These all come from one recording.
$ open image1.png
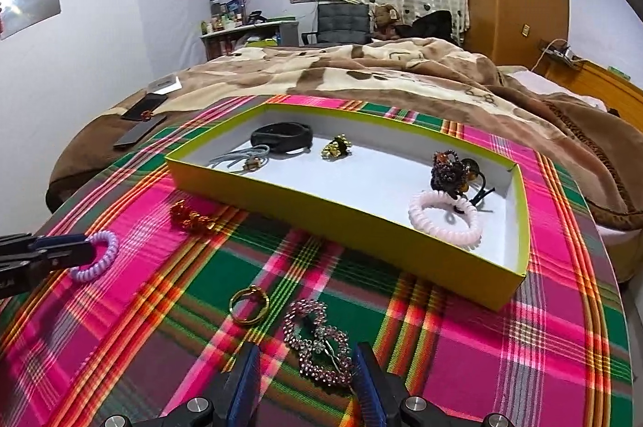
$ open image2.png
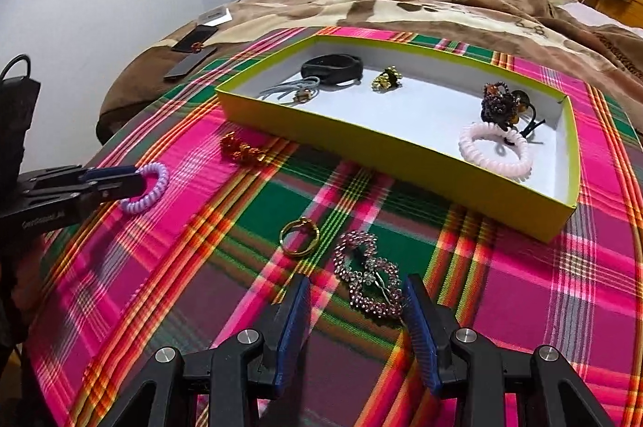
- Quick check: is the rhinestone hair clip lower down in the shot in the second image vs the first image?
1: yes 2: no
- 2: no
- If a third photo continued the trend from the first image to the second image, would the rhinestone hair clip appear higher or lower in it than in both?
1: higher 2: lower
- 1: higher
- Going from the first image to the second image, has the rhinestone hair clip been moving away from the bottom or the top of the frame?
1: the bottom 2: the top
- 1: the bottom
